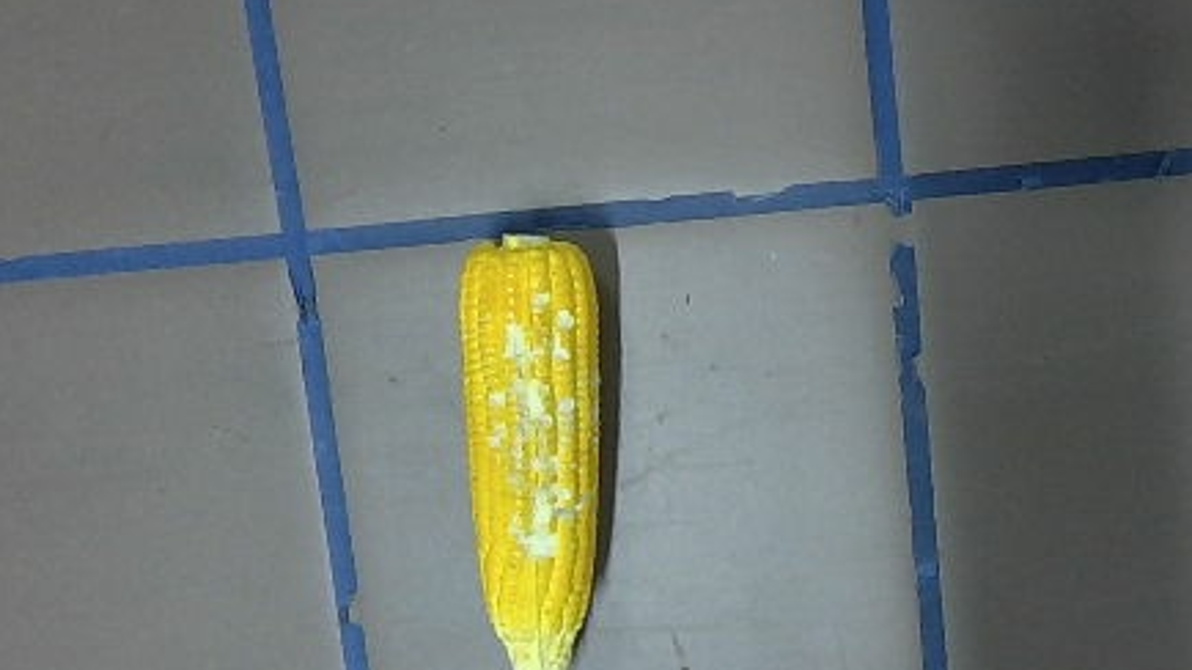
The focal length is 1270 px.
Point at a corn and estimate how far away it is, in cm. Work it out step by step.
Pixel: (525, 306)
Opposite edges: (471, 469), (597, 469)
Span in pixels = 597 - 471 = 126 px
True span ~ 4.6 cm
Distance = focal length * true span / span in pixels = 1270 * 4.6 / 126 = 46.4 cm
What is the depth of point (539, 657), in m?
0.491
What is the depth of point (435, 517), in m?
0.519
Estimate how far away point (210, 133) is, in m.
0.498
